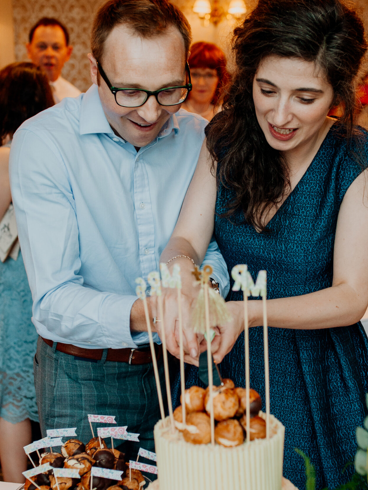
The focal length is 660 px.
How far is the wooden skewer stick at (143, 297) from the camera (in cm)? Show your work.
Edges: (141, 278), (162, 419)
Physical size ≈ 22.0 cm
Size in pixels = √((162 − 141)² + (419 − 278)²) = 143 px
Depth = focal length × physical size / size in pixels = 660 × 22.0 / 143 = 101.5 cm
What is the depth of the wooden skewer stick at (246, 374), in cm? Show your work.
Edges: (245, 289), (248, 441)
Physical size ≈ 22.2 cm
Size in pixels = √((248 − 245)² + (441 − 289)²) = 152 px
Depth = focal length × physical size / size in pixels = 660 × 22.2 / 152 = 96.4 cm
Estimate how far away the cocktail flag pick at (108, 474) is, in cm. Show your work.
Edges: (90, 471), (121, 475)
Physical size ≈ 6.0 cm
Size in pixels = √((121 − 90)² + (475 − 471)²) = 31 px
Depth = focal length × physical size / size in pixels = 660 × 6.0 / 31 = 127.7 cm
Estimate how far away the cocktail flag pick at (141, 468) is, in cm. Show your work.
Edges: (128, 464), (157, 471)
Physical size ≈ 6.0 cm
Size in pixels = √((157 − 128)² + (471 − 464)²) = 30 px
Depth = focal length × physical size / size in pixels = 660 × 6.0 / 30 = 132.0 cm
